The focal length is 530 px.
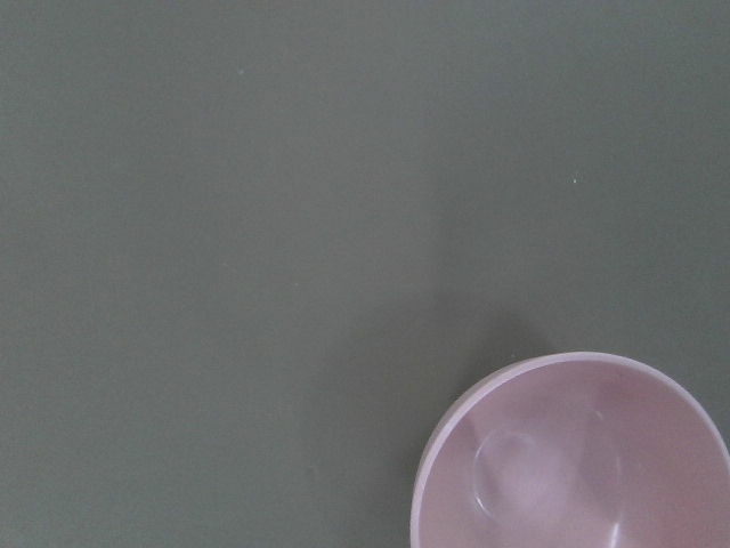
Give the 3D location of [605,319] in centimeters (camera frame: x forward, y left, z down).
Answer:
(26.6, -12.0, 2.1)

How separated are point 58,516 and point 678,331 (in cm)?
31.2

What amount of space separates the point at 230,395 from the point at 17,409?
0.314ft

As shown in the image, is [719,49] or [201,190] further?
[719,49]

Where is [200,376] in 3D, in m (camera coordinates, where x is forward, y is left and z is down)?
(0.248, 0.077, 0.046)

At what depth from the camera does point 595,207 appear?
0.873 ft

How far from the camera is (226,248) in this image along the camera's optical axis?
25.0cm

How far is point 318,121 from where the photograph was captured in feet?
0.836

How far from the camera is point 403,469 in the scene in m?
0.256

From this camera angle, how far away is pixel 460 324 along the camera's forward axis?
0.260 meters

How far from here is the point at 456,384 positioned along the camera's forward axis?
0.850 feet

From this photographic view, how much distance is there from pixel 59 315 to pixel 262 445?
0.111 metres

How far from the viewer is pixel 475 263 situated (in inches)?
10.26

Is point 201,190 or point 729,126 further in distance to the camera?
point 729,126

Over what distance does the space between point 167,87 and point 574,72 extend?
199 mm

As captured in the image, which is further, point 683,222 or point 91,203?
point 683,222

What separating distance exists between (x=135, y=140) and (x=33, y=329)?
0.098 metres

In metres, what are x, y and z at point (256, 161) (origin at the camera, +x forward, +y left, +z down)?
(0.252, 0.052, -0.055)

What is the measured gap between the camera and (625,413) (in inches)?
9.46

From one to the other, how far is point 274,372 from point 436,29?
184 millimetres

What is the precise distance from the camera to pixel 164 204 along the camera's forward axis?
248 mm
